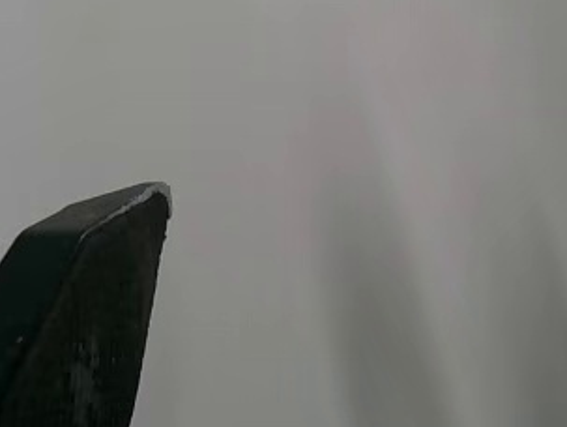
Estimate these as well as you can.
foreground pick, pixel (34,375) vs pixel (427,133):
Pixel (34,375)
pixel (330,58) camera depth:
6.8 inches
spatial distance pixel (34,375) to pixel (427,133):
4.5 inches
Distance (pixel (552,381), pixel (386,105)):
2.7 inches
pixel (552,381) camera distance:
5.8 inches
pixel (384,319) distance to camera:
6.3 inches
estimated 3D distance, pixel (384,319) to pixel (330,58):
2.4 inches
